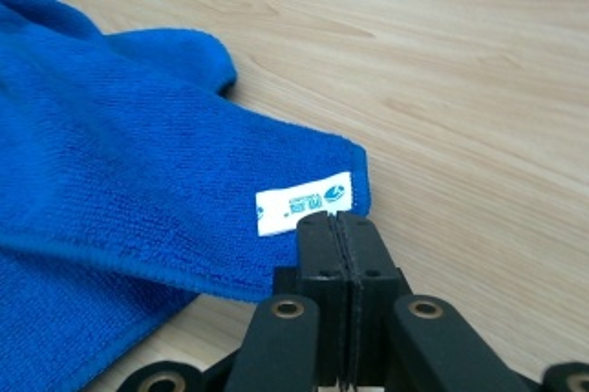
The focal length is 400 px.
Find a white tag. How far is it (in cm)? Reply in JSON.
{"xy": [286, 206], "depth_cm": 13.4}
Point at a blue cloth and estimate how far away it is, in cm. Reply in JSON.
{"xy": [92, 167], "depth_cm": 13.5}
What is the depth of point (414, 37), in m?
0.24
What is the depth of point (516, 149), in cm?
17.5
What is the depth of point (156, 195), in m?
0.13
